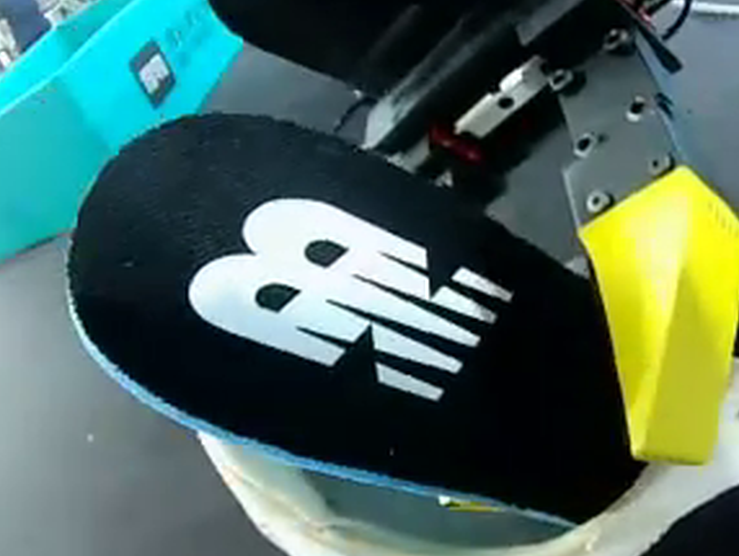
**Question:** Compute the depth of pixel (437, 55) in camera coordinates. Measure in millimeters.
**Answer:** 132

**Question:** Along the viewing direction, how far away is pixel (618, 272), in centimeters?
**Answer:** 8.1

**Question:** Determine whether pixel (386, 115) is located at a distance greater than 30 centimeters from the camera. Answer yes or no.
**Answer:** no

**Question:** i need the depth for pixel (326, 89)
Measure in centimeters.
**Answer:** 45.9

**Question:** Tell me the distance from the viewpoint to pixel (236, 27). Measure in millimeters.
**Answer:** 129

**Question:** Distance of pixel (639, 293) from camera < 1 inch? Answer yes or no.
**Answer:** no

